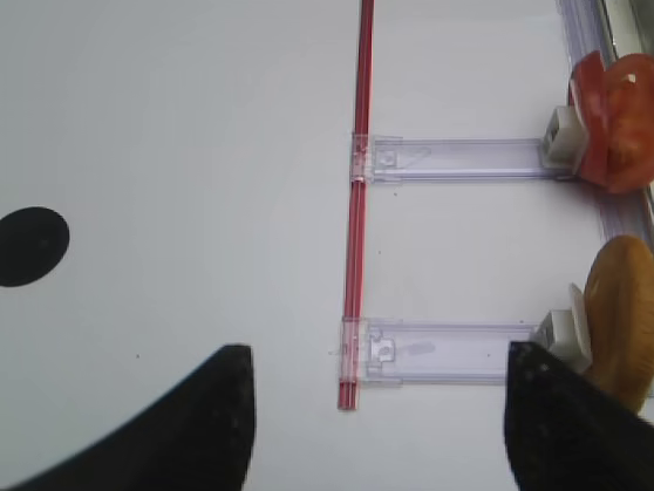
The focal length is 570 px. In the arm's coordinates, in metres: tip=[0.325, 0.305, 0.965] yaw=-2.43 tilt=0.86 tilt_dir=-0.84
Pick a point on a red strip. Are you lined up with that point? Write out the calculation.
Red strip: pixel (355, 243)
Spot straight below the gripper: (384, 490)
Error right in the image ≈ -0.017 m
Error up in the image ≈ 0.150 m
Image right, in the arm's axes = (cos(yaw), sin(yaw)) = (cos(-2.43), sin(-2.43)) = (-0.757, -0.653)
Image up, in the arm's axes = (-sin(yaw), cos(yaw)) = (0.653, -0.757)
Move = error right × image right + error up × image up = -0.017 × (-0.757, -0.653) + 0.150 × (0.653, -0.757) = (0.111, -0.102) m
New position = tip + move = (0.325, 0.305) + (0.111, -0.102) = (0.436, 0.203) m
Distance to move = √(0.111² + (-0.102)²) = 0.151 m
Lined up (within 0.02 m)? 0.151 ≥ 0.02, so no
